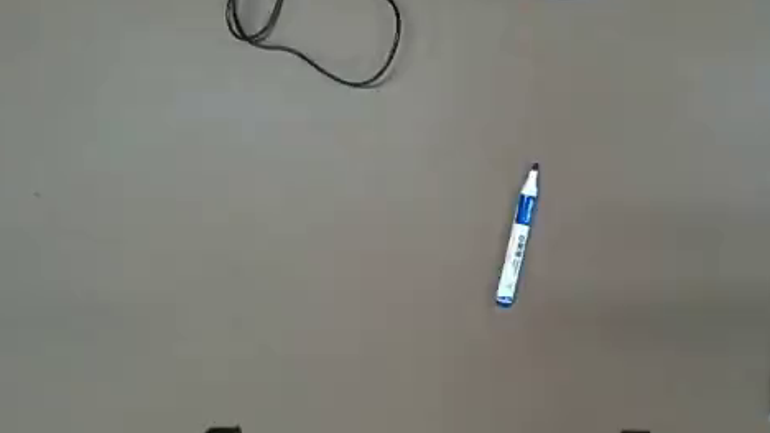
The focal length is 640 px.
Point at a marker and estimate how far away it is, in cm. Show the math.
Pixel: (517, 242)
Opposite edges: (503, 307), (536, 163)
Span in the image = √((536 − 503)² + (307 − 163)²) = 148 px
Physical span ≈ 13.9 cm
Depth = focal length × physical span / span in the image = 640 × 13.9 / 148 = 60.1 cm
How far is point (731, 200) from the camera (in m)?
0.59
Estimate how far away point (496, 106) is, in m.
0.59
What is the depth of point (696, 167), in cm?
59.2
